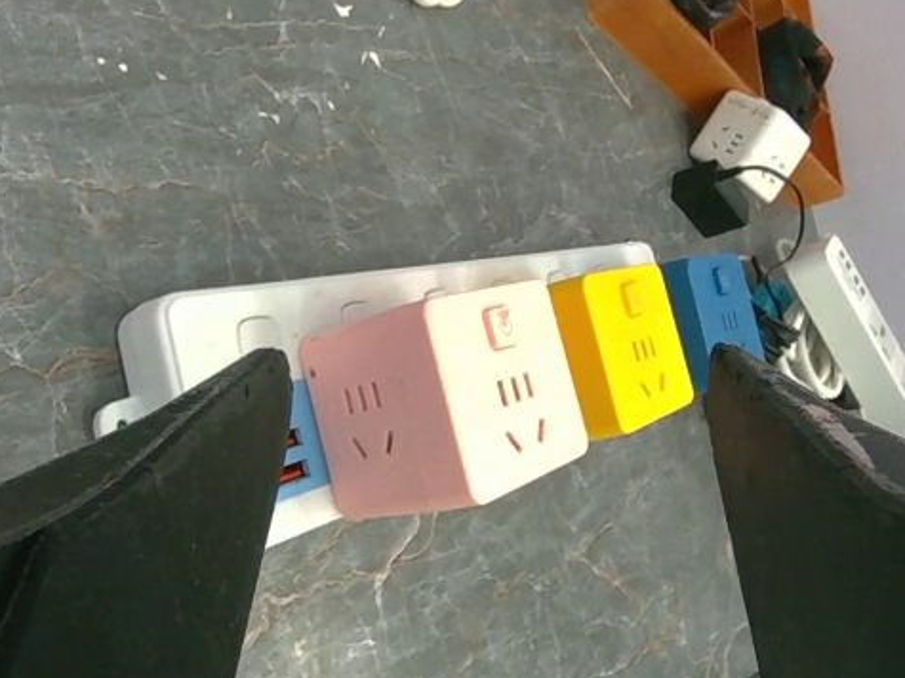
Q: The pink cube left of the gripper?
A: yes
Q: How far is the pink cube beyond where the jaws currently end, along the gripper axis?
A: 3.5cm
Q: How far is it, along the gripper's heading, from the fingertips to the long white strip?
A: 5.5cm
Q: need to line the fingers up with the long white strip, which way, left or right?
A: left
